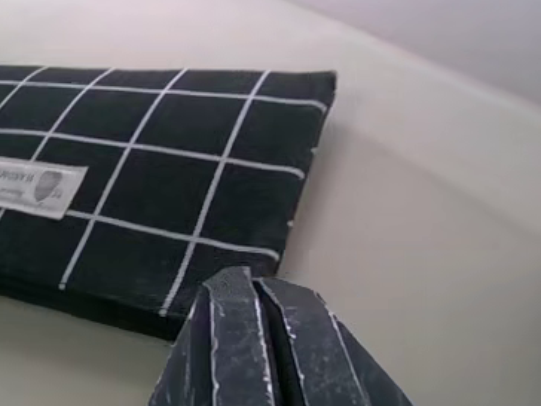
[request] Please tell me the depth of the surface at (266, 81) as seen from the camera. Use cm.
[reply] 24.9 centimeters
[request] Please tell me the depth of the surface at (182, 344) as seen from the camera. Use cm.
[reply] 7.0 centimeters
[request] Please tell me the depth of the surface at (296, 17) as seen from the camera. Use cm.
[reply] 30.8 centimeters
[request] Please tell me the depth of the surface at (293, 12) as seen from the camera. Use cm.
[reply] 31.2 centimeters
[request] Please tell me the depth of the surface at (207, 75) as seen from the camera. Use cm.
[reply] 25.6 centimeters
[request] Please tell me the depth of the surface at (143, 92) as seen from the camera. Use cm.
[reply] 24.9 centimeters
